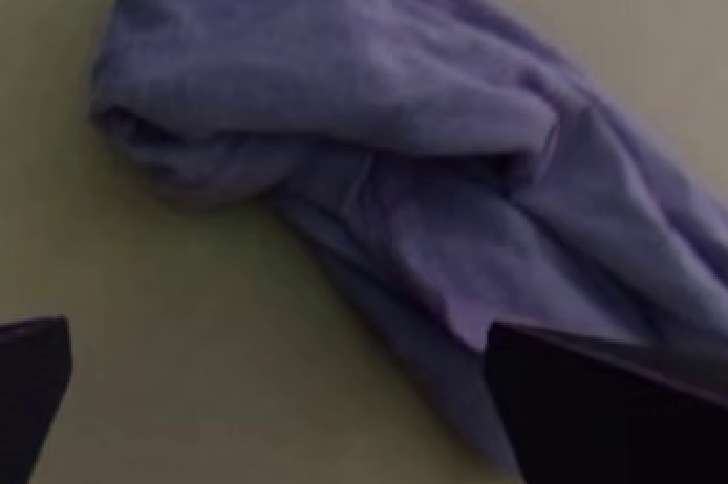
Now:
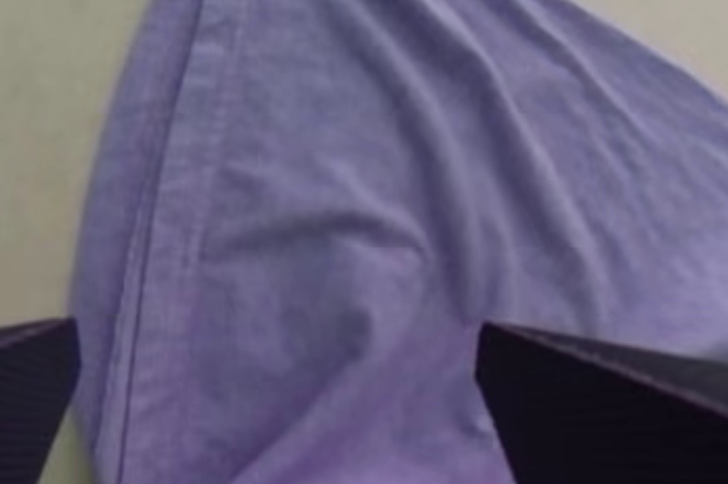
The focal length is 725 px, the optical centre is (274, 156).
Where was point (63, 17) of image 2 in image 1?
out of view
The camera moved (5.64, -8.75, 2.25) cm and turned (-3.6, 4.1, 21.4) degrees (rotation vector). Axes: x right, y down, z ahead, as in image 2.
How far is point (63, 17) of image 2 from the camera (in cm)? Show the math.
Same point in image 1: out of view, so can't triangulate
Estimated depth ≈ 27.3 cm
